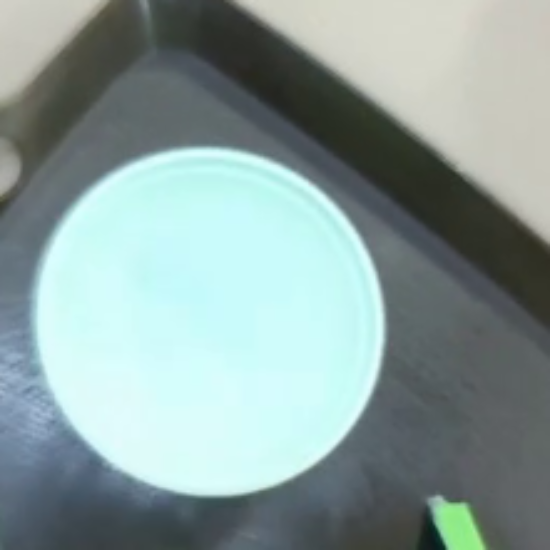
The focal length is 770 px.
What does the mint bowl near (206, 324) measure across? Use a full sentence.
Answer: Edge to edge, the mint bowl near (206, 324) spans 0.114m.
